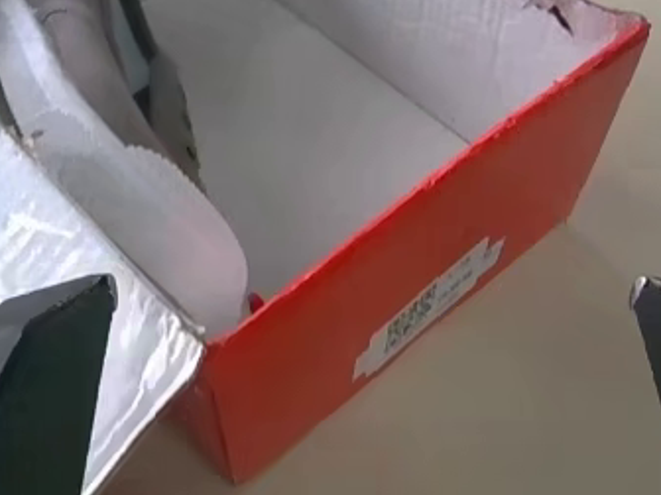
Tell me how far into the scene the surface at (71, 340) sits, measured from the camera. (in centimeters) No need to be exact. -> Estimated at 9 cm.
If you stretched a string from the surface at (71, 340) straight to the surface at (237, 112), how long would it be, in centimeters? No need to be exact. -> Approximately 21 cm.
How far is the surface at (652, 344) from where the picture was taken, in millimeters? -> Looks like 102 mm.
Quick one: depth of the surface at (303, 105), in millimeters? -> Close to 287 mm.
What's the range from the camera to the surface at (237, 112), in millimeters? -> Maybe 284 mm.
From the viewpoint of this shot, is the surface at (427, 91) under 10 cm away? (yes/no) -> No
